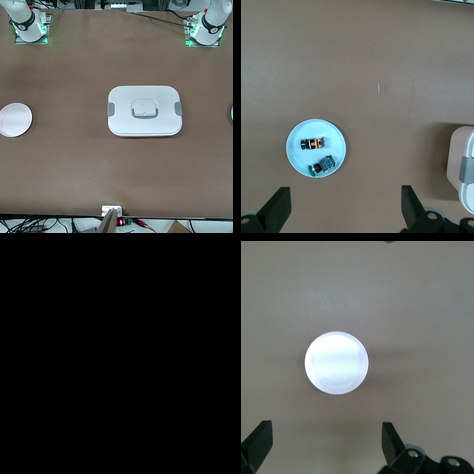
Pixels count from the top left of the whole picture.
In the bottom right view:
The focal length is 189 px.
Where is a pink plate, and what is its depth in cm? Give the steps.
Pixel: (337, 363)
Edge pixels: (304, 363), (368, 363)
Size in the image = 368 - 304 = 64 px
Real size ≈ 18.4 cm
Depth = focal length * real size / size in the image = 189 * 18.4 / 64 = 54.3 cm
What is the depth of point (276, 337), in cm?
54.6
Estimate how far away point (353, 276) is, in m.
0.52
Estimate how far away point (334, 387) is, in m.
0.56
